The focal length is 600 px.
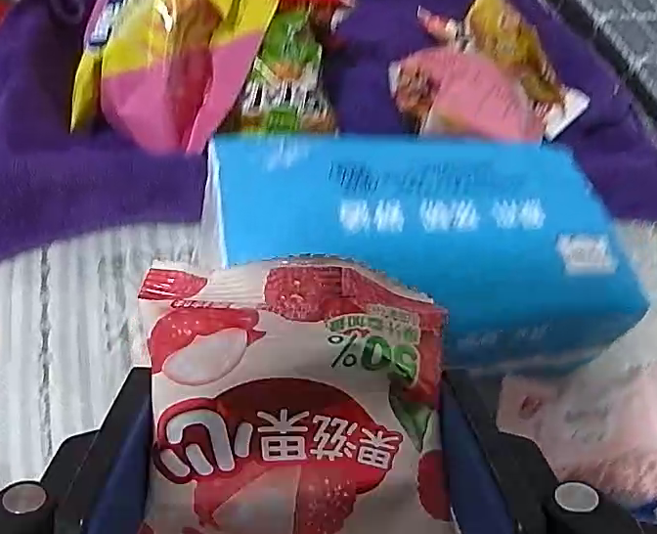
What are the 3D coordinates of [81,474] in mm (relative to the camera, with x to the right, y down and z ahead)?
(-36, 31, 81)

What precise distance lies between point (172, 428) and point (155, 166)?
5.74 inches

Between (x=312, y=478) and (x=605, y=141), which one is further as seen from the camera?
(x=605, y=141)

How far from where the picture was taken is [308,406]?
10.3 cm

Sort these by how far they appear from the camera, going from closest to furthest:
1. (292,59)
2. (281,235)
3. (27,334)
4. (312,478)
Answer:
(312,478), (281,235), (27,334), (292,59)

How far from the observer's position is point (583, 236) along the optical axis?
21.0 centimetres

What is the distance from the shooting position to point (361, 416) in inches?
4.06

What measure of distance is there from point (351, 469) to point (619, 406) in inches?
6.21

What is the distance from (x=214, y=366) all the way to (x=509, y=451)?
2.09 inches

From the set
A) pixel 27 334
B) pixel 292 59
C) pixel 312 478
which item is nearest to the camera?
pixel 312 478

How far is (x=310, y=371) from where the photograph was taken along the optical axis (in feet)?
0.347

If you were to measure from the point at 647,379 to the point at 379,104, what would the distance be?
0.199m

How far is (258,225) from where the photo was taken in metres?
0.184

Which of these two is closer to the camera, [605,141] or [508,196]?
[508,196]

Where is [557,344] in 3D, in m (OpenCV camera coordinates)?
(0.084, 0.029, 0.209)

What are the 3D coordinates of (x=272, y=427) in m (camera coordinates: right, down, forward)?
(-0.009, 0.028, 0.101)

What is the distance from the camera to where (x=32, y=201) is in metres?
0.214

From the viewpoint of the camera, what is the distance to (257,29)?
0.889 feet

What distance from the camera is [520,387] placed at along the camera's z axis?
8.82 inches

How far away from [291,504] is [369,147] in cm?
14.5

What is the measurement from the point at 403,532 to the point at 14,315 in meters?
0.177

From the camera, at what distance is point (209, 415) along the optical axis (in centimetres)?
10.1

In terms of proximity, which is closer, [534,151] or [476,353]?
[476,353]
